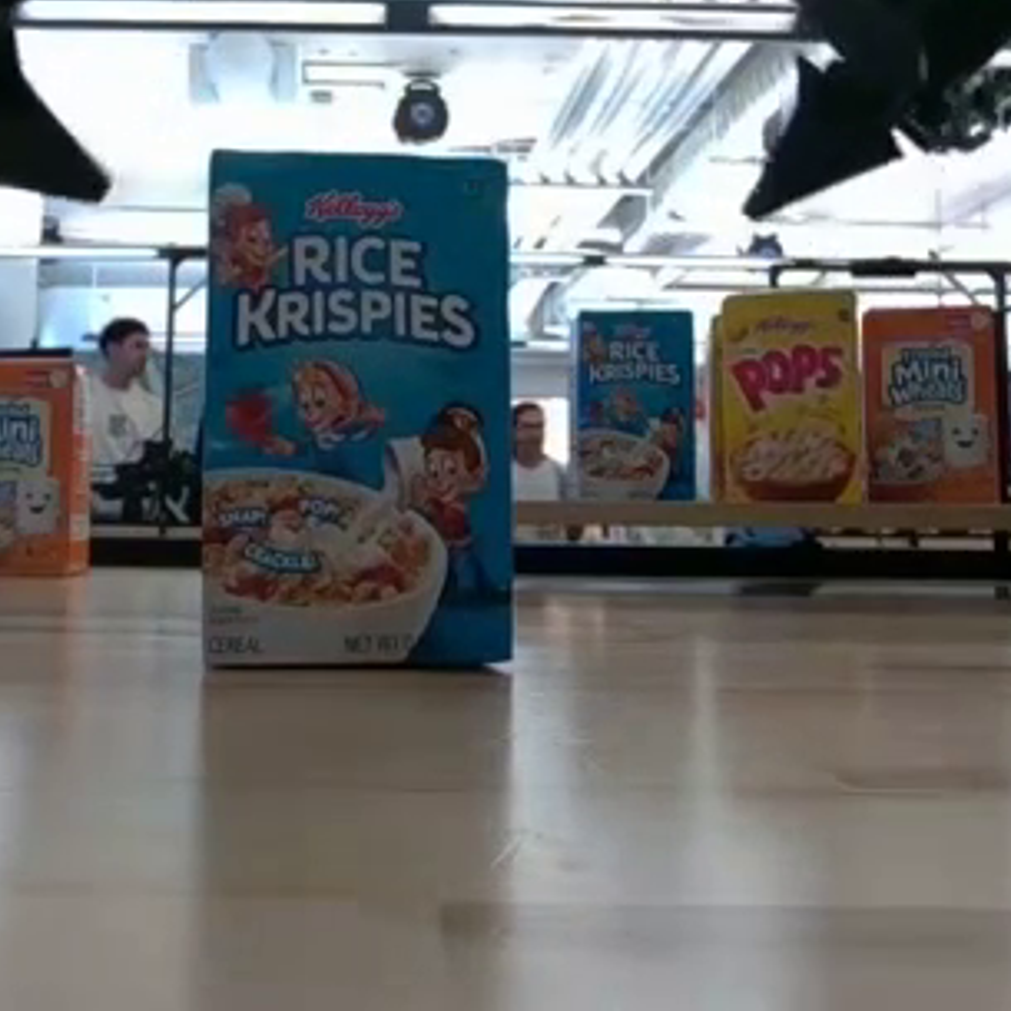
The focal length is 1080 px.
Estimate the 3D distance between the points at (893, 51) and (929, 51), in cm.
1.3
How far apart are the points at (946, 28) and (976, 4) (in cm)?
1.4
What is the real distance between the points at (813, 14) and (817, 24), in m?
0.004
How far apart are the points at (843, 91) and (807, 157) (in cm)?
3.8
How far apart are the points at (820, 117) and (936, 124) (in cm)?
8.3
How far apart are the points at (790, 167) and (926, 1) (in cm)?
8.8
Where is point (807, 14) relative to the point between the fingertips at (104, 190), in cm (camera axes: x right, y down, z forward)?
29.4, -6.4, -3.6
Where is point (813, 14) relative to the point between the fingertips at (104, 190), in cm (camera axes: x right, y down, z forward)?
29.6, -6.4, -3.7
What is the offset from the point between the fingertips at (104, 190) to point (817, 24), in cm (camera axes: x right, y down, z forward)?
29.7, -5.9, -3.7
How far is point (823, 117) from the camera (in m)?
0.512
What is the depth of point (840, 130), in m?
0.509
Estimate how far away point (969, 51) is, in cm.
47.7
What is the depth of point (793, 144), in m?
0.519
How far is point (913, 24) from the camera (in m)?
0.424
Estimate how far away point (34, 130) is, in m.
0.457
